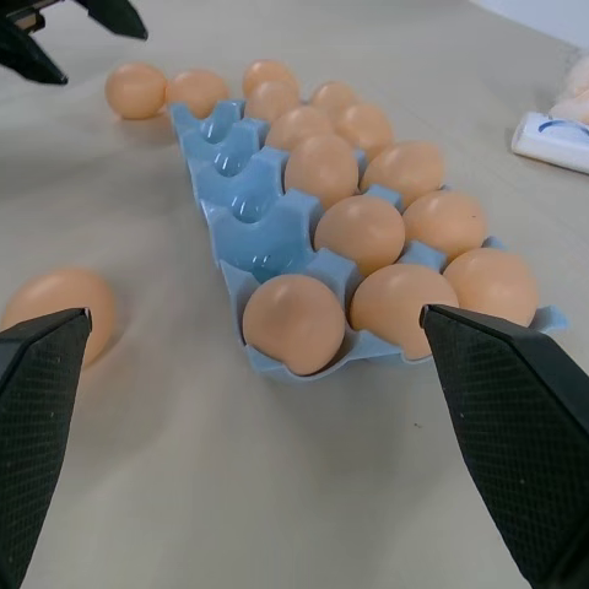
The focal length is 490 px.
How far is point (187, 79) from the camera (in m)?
0.371
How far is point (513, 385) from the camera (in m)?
0.072
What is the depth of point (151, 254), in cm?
26.6
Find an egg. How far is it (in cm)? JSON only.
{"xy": [292, 318], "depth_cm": 18.5}
